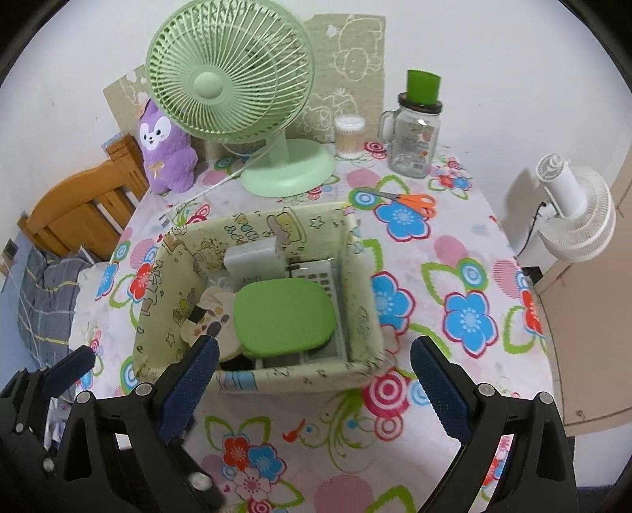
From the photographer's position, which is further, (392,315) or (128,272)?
(128,272)

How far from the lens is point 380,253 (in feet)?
1.00

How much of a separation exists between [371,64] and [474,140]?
1.016ft

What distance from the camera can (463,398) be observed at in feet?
0.20

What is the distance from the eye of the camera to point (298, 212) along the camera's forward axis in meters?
0.22

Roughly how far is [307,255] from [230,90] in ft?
0.68

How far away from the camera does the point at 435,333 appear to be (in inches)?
9.45

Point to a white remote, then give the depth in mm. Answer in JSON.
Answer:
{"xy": [316, 274], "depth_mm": 261}

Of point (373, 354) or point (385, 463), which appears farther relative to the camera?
point (385, 463)

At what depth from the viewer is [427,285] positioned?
0.892ft

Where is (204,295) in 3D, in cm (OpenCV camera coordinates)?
(-11.7, 2.7, 24.0)

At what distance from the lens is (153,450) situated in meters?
0.04

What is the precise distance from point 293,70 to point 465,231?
314mm

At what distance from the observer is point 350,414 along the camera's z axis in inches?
8.16

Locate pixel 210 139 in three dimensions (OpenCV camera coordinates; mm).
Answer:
(-146, -184, 284)

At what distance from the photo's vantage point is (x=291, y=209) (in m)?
0.22

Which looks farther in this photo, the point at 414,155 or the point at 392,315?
the point at 414,155
